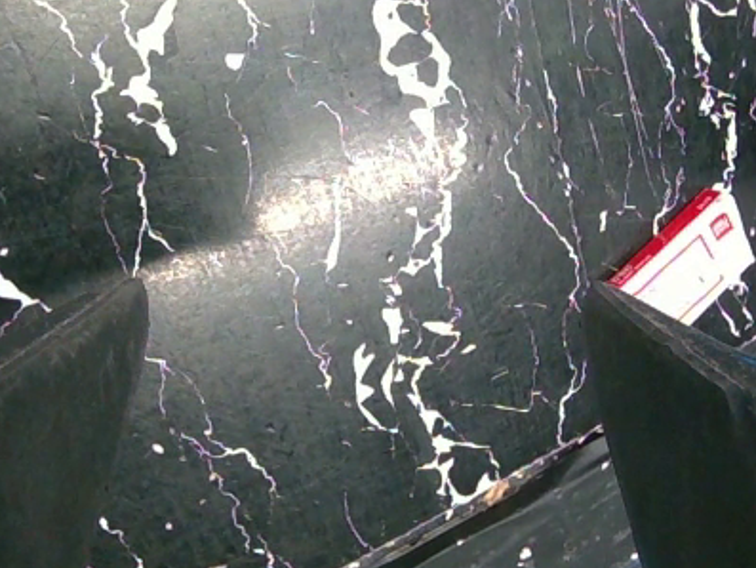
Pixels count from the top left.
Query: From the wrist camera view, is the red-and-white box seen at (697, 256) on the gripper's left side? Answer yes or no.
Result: no
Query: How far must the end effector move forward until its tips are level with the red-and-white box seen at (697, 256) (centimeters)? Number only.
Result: 10.6
